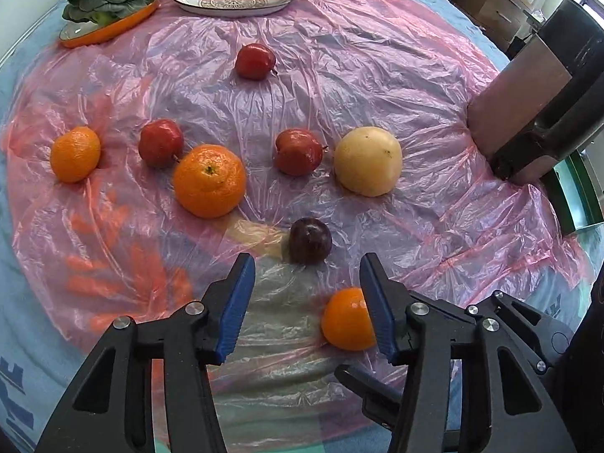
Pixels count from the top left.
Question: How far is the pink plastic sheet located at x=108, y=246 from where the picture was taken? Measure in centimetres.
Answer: Estimated at 12.0 centimetres.

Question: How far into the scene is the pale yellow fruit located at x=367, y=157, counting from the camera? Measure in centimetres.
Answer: Maybe 16.4 centimetres.

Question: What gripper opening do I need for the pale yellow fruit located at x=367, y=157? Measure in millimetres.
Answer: I'd say 48 millimetres.

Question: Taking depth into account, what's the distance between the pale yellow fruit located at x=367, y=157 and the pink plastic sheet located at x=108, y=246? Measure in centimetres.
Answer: Roughly 17.6 centimetres.

